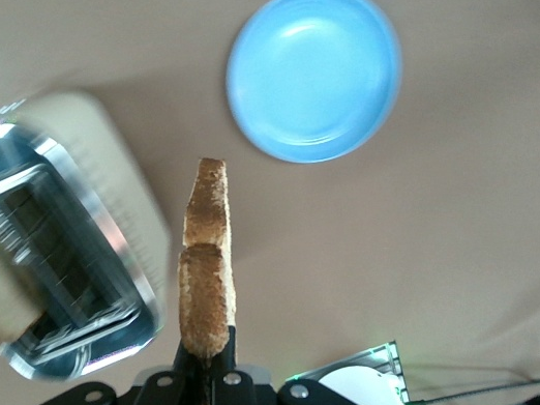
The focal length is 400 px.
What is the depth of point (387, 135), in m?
0.524
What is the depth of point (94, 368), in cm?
39.3
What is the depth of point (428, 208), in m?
0.572
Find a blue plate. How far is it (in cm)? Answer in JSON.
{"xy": [316, 63], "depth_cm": 47.3}
